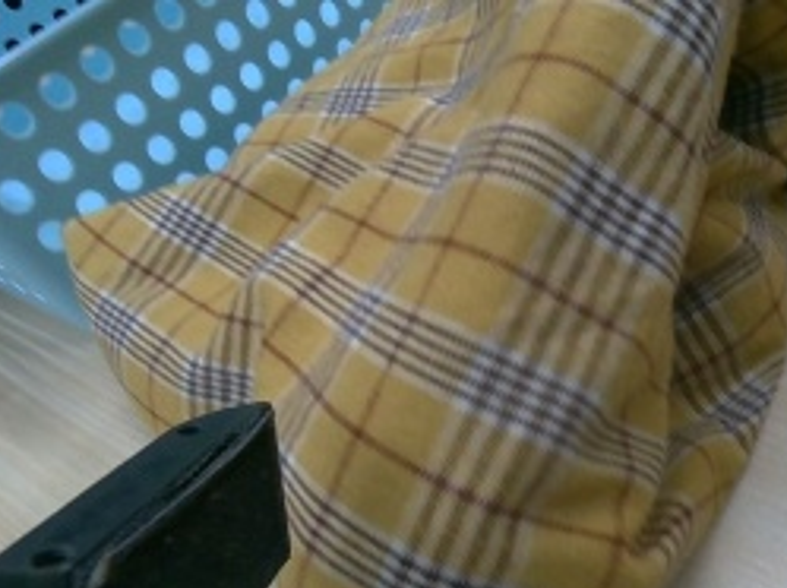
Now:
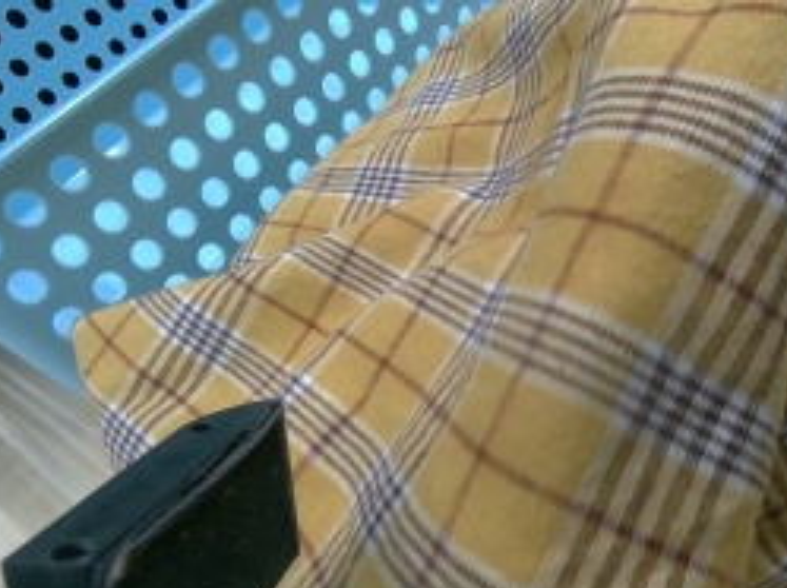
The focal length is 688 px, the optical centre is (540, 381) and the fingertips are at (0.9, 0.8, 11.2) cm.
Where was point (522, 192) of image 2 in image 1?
[481, 86]
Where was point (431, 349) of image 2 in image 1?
[403, 205]
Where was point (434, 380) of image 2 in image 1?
[406, 227]
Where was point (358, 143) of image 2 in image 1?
[331, 73]
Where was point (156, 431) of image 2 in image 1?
[147, 313]
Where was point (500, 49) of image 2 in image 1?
out of view
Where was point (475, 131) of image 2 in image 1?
[441, 49]
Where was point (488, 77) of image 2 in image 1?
[452, 6]
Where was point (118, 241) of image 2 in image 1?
[100, 161]
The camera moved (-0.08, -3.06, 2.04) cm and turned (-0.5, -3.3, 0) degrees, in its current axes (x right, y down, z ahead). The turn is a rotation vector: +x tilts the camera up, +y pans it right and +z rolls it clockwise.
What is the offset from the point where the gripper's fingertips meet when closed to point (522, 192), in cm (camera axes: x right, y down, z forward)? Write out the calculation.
In image 1: (481, 86)
Lens distortion: small
With the camera's turn undone = (481, 86) rotated by (0.5, 3.3, 0) degrees = (521, 80)
Parallax in y = 80 - 192 = -112 px
Pixels from centre = 80 - 381 = -301 px
Depth = (focal length * move down - pixels from centre * move ahead) / parallax = (688 * (-3.06) - (-301) * 2.04) / (-112) = (-2105.28 - (-614.04)) / (-112) = -1491.24 / (-112) = 13.3 cm
Right of the camera = (x - centre x) * depth / focal length = (522 - 540) * 13.3 / 688 = -0.3 cm
Down from the camera = (y - centre y) * depth / focal length = (192 - 381) * 13.3 / 688 = -3.7 cm
Offset = (right, down, depth) - fingertips = (-0.3, -3.7, 13.3) - (0.9, 0.8, 11.2) = (-1.2, -4.5, 2.1) cm
Would the fingertips close on that exact spot? no
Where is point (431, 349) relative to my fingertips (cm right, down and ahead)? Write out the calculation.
In image 1: (403, 205)
Lens distortion: small
With the camera's turn undone = (403, 205) rotated by (0.5, 3.3, 0) degrees = (444, 200)
Parallax in y = 200 - 349 = -149 px
Pixels from centre = 200 - 381 = -181 px
Depth = (focal length * move down - pixels from centre * move ahead) / parallax = (688 * (-3.06) - (-181) * 2.04) / (-149) = (-2105.28 - (-369.24)) / (-149) = -1736.04 / (-149) = 11.7 cm
Right of the camera = (x - centre x) * depth / focal length = (431 - 540) * 11.7 / 688 = -1.9 cm
Down from the camera = (y - centre y) * depth / focal length = (349 - 381) * 11.7 / 688 = -0.5 cm
Offset = (right, down, depth) - fingertips = (-1.9, -0.5, 11.7) - (0.9, 0.8, 11.2) = (-2.8, -1.3, 0.5) cm
Would the fingertips close on that exact spot? maybe
